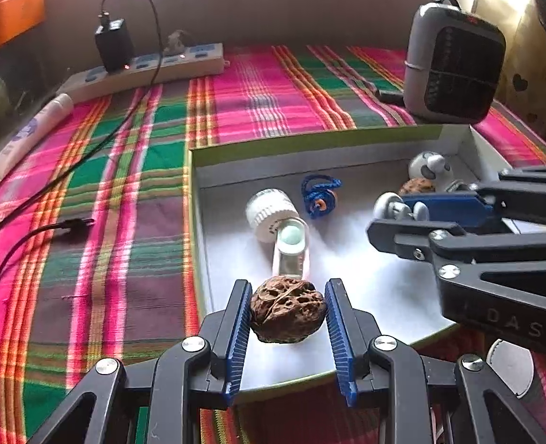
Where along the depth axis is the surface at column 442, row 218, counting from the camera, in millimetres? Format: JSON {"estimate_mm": 143}
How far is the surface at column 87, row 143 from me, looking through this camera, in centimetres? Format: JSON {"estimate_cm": 25.2}
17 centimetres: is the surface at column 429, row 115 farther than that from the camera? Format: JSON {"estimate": true}
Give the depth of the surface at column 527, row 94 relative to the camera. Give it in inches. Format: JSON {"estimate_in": 19.6}
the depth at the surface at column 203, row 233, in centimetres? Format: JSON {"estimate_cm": 17.8}
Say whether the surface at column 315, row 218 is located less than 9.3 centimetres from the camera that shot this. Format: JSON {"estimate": false}
